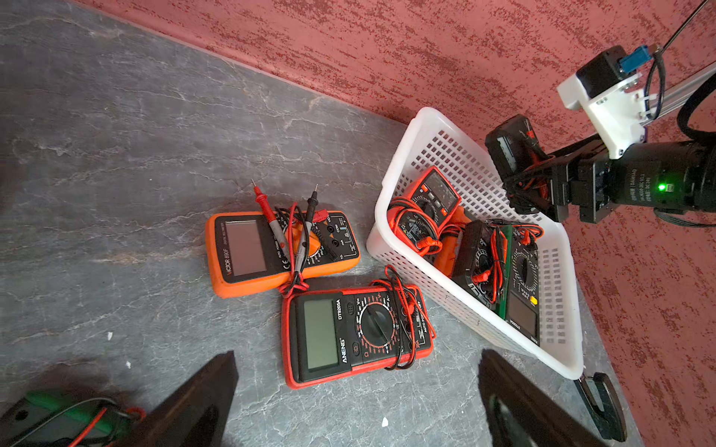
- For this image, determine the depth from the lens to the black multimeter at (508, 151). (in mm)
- 317 millimeters
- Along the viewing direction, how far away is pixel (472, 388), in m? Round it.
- 0.37 meters
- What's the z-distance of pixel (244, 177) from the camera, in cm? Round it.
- 33 centimeters
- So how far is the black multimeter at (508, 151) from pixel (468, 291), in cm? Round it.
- 17 centimeters
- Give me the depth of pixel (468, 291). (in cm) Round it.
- 31 centimeters
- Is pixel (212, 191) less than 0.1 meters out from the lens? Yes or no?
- no
